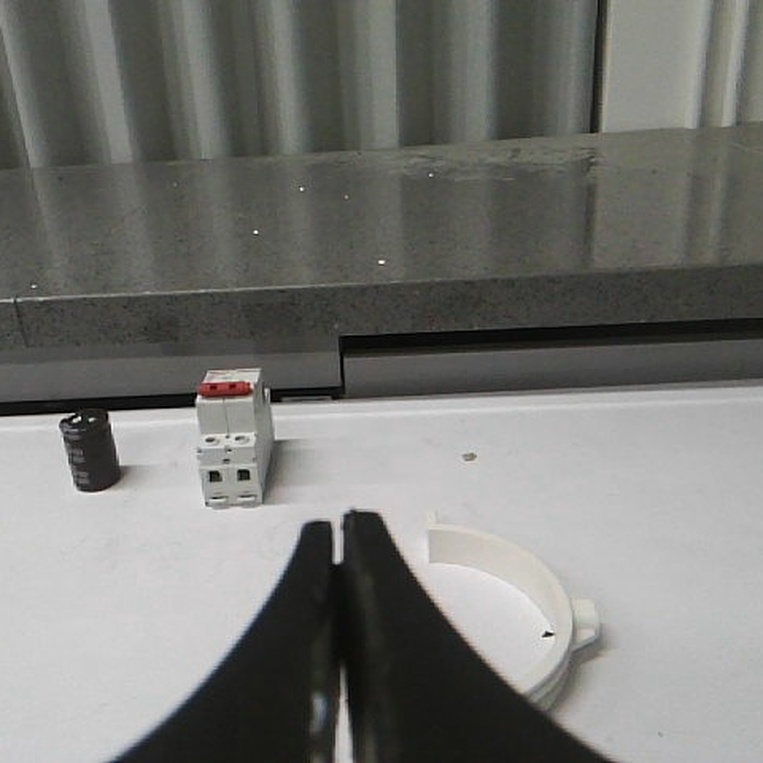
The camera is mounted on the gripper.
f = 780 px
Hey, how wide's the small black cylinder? 1.1 in
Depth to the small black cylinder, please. 19.2 in
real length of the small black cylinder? 2.1 in
